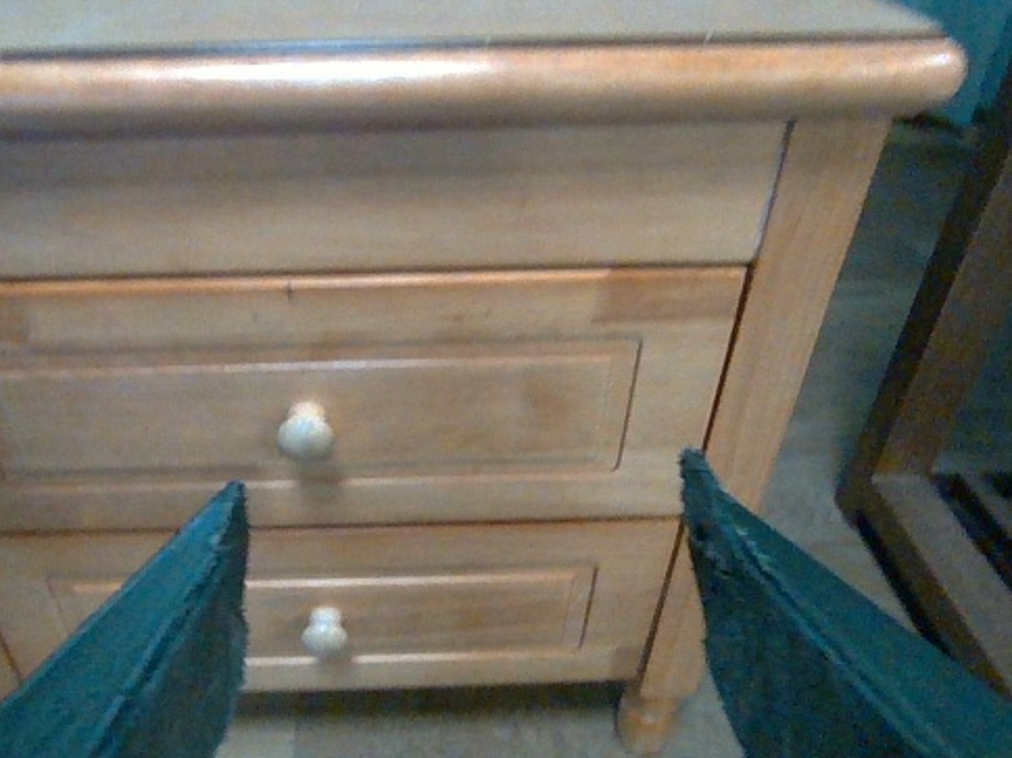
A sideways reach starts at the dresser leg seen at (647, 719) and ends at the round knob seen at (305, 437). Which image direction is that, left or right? Left.
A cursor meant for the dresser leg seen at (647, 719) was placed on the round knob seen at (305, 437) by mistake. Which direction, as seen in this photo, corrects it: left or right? Right.
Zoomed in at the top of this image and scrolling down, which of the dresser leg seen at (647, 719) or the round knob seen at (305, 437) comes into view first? The round knob.
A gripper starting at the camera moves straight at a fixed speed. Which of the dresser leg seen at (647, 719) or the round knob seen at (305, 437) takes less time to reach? The round knob.
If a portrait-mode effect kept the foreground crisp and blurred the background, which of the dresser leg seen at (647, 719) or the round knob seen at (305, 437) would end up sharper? The round knob.
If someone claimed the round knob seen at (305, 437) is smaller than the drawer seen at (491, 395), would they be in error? No.
